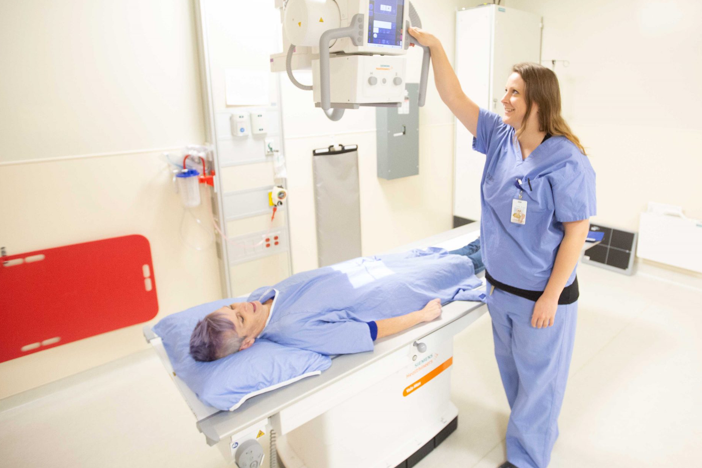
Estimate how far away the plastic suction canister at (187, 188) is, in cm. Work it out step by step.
Opposite edges: (186, 168), (188, 207)
Real span ≈ 20.9 cm
Apparent span = √((188 - 186)² + (207 - 168)²) = 39 px
Focal length ≈ 450 px
Depth = focal length × real span / apparent span = 450 × 20.9 / 39 = 241.2 cm
